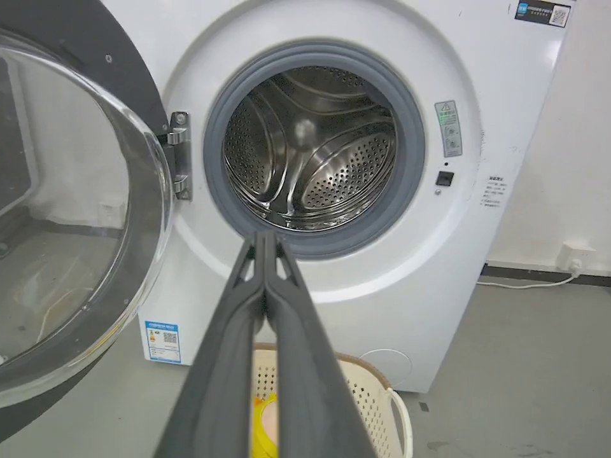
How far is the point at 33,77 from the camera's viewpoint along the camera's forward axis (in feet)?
0.751

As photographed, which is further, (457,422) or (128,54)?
(457,422)

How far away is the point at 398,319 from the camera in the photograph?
58.4cm

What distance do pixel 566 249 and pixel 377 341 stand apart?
37.13 inches

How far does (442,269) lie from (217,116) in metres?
0.436

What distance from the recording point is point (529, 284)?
46.31 inches

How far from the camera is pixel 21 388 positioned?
8.77 inches

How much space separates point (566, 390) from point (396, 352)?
0.476 m

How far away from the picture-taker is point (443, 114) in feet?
1.477

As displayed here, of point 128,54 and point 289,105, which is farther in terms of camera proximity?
point 289,105

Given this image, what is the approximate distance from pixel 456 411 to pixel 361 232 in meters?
0.465

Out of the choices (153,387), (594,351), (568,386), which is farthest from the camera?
(594,351)

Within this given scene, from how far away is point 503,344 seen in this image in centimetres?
88.6

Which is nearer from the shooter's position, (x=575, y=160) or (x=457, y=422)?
(x=457, y=422)

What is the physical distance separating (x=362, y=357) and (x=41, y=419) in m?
0.622

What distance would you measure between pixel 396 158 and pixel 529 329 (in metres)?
0.786

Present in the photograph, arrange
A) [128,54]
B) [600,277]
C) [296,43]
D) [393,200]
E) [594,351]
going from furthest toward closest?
1. [600,277]
2. [594,351]
3. [393,200]
4. [296,43]
5. [128,54]

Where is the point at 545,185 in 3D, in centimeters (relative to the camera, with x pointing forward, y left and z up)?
(105.0, -76.5, 14.0)

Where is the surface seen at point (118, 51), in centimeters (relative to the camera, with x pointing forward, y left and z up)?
(30.3, 20.0, 19.1)

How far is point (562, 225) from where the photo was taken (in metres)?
1.112

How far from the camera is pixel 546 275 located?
3.874 ft

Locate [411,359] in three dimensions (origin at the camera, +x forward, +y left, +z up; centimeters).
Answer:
(63.0, -20.2, -25.5)

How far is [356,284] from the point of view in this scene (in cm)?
56.8
